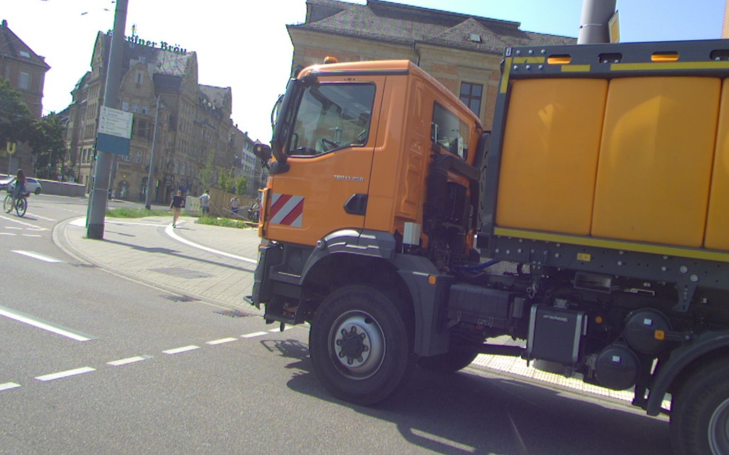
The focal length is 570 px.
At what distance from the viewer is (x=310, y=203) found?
17.6 ft

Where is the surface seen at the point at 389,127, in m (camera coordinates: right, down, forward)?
(0.23, -0.86, 5.06)

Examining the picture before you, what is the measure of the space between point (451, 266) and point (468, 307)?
2.00ft

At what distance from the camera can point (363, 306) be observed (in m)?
4.95

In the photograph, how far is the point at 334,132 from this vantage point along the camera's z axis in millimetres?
5329

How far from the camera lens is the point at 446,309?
458 cm

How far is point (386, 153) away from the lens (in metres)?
5.02

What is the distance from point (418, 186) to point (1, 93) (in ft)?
244

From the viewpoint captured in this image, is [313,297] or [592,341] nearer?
[592,341]

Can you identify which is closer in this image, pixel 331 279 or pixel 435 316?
pixel 435 316

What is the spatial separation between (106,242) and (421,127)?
14074 mm

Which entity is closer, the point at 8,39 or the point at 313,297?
the point at 313,297

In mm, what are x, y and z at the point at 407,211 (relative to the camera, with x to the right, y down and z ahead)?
(380, -134, 4931)

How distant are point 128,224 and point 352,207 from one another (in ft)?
74.4

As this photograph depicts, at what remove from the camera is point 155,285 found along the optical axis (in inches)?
421

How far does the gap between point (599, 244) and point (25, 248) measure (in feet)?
43.8

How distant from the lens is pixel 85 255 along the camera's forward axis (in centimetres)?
1368

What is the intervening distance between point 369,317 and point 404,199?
1.04 metres

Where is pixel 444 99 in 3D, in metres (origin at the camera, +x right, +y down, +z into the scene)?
(0.78, -1.18, 5.43)

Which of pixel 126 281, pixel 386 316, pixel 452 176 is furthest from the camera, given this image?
pixel 126 281

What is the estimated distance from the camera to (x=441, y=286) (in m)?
4.61

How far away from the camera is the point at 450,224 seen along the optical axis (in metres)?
5.46

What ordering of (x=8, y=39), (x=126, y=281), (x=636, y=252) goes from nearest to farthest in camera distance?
1. (x=636, y=252)
2. (x=126, y=281)
3. (x=8, y=39)
